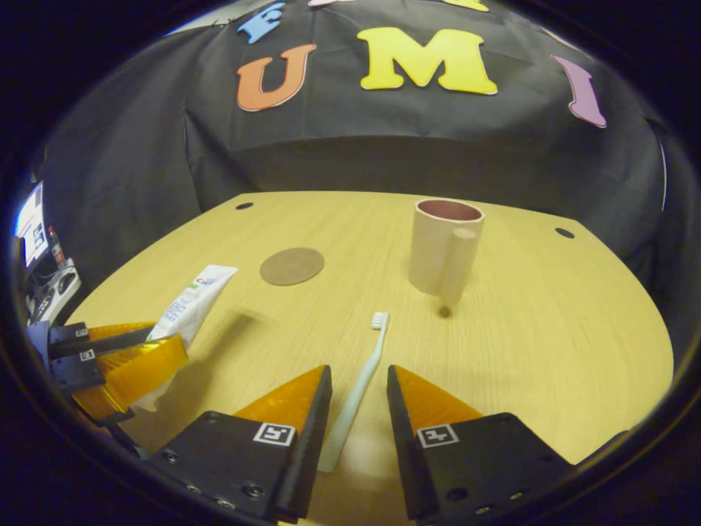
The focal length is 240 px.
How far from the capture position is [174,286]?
29.5 cm

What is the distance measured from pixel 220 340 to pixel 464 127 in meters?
0.648

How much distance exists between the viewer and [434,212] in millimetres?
252

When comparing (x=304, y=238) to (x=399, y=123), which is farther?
(x=399, y=123)

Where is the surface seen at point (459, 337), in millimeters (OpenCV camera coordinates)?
(102, 79, 193)

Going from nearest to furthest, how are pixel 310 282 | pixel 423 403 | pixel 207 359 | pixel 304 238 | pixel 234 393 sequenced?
pixel 423 403 < pixel 234 393 < pixel 207 359 < pixel 310 282 < pixel 304 238

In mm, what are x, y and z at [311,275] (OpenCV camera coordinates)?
(-50, 17, 296)

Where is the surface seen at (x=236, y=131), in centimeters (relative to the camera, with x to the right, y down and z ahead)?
(-38.7, -50.3, 59.4)

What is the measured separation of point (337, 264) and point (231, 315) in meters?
0.158

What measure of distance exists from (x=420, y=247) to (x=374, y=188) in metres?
0.418

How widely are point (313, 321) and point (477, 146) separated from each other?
554 millimetres

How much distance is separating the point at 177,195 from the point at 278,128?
18.22 inches

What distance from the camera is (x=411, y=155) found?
0.510 m

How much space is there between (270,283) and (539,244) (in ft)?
1.494

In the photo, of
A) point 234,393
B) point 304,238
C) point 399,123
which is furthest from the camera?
point 399,123

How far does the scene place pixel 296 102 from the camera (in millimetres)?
503

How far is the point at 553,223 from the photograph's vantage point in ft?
1.313

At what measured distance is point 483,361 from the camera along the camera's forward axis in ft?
0.538

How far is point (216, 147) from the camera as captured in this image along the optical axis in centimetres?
64.1

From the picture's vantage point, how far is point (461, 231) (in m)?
0.175

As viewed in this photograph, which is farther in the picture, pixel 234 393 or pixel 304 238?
pixel 304 238

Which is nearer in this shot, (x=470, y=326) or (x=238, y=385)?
(x=238, y=385)

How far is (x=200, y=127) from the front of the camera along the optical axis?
597 millimetres
